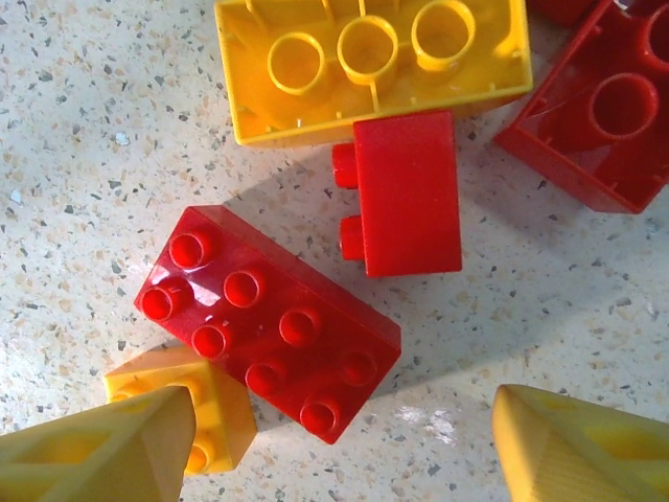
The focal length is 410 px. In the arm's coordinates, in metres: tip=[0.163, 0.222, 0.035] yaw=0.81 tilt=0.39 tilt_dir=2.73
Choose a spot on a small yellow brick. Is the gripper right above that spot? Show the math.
Small yellow brick: pixel (210, 402)
Going straight down, the gripper lands at: (345, 396)
Error right in the picture ≈ -0.037 m
Error up in the picture ≈ -0.005 m
Picture right, in the arm's axes = (cos(yaw), sin(yaw)) = (cos(0.81), sin(0.81)) = (0.689, 0.724)
Picture up, in the arm's axes = (-sin(yaw), cos(yaw)) = (-0.724, 0.689)
Move = error right * picture right + error up * picture up = -0.037 * (0.689, 0.724) + (-0.005) * (-0.724, 0.689) = (-0.022, -0.030) m
Target = tip + move = (0.163, 0.222) + (-0.022, -0.030) = (0.141, 0.192) m
Length of the move = sqrt((-0.022)^2 + (-0.030)^2) = 0.037 m
Lined up (within 0.02 m)? 0.037 >= 0.02, so no
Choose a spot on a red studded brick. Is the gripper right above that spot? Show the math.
Red studded brick: pixel (267, 319)
Going straight down, the gripper lands at: (345, 396)
Error right in the picture ≈ -0.019 m
Error up in the picture ≈ 0.019 m
Picture right, in the arm's axes = (cos(yaw), sin(yaw)) = (cos(0.81), sin(0.81)) = (0.689, 0.724)
Picture up, in the arm's axes = (-sin(yaw), cos(yaw)) = (-0.724, 0.689)
Move = error right * picture right + error up * picture up = -0.019 * (0.689, 0.724) + 0.019 * (-0.724, 0.689) = (-0.027, -0.001) m
Target = tip + move = (0.163, 0.222) + (-0.027, -0.001) = (0.136, 0.221) m
Length of the move = sqrt((-0.027)^2 + (-0.001)^2) = 0.027 m
Lined up (within 0.02 m)? 0.027 >= 0.02, so no
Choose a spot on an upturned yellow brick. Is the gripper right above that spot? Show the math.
Upturned yellow brick: pixel (371, 58)
Going straight down, the gripper lands at: (345, 396)
Error right in the picture ≈ 0.005 m
Error up in the picture ≈ 0.078 m
Picture right, in the arm's axes = (cos(yaw), sin(yaw)) = (cos(0.81), sin(0.81)) = (0.689, 0.724)
Picture up, in the arm's axes = (-sin(yaw), cos(yaw)) = (-0.724, 0.689)
Move = error right * picture right + error up * picture up = 0.005 * (0.689, 0.724) + 0.078 * (-0.724, 0.689) = (-0.053, 0.057) m
Target = tip + move = (0.163, 0.222) + (-0.053, 0.057) = (0.110, 0.279) m
Length of the move = sqrt((-0.053)^2 + 0.057^2) = 0.078 m
Lined up (within 0.02 m)? 0.078 >= 0.02, so no
